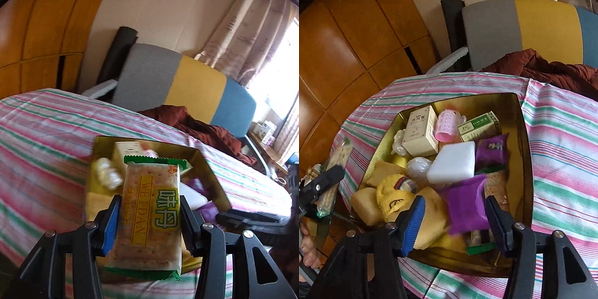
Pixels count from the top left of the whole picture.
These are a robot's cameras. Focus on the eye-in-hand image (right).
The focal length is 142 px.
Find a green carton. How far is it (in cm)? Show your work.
Position in the image: (478, 126)
Endpoints: (459, 134), (499, 121)
Size in the image = sqrt((499 - 459)^2 + (134 - 121)^2) = 42 px
Physical size: about 7.1 cm
Depth = focal length * physical size / size in the image = 142 * 7.1 / 42 = 24.0 cm
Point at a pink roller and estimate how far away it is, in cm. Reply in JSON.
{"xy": [446, 126], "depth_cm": 25.8}
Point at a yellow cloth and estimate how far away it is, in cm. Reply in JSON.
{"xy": [393, 197], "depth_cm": 17.4}
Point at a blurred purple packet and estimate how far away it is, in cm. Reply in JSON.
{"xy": [467, 202], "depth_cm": 14.2}
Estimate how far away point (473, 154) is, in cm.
19.6
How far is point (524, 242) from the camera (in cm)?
6.2
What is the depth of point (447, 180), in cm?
17.2
